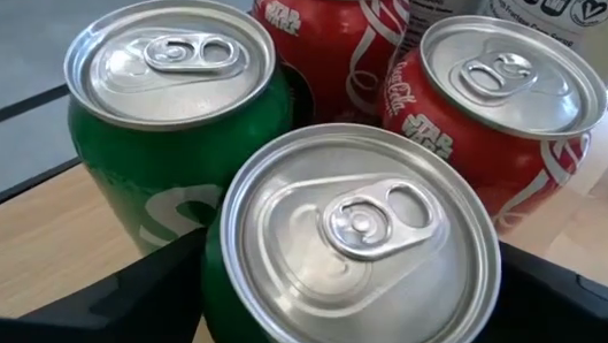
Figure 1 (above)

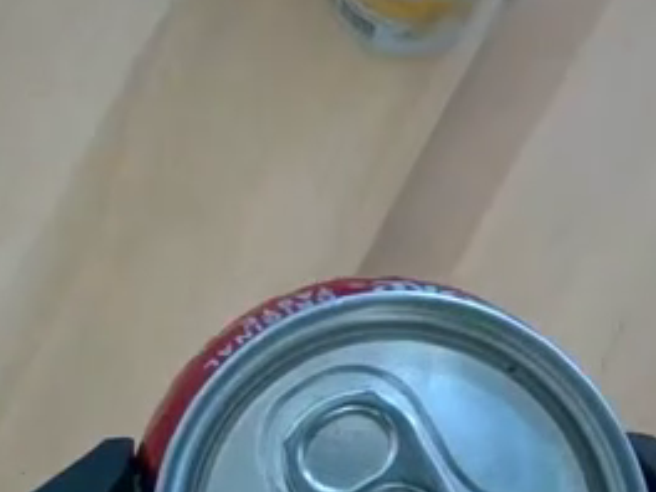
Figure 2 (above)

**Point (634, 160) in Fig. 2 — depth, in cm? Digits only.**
35.9

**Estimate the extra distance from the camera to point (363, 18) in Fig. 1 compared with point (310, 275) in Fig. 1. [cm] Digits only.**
6.4

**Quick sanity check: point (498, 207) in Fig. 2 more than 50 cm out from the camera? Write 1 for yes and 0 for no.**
0

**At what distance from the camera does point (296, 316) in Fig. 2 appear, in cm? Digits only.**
8.9

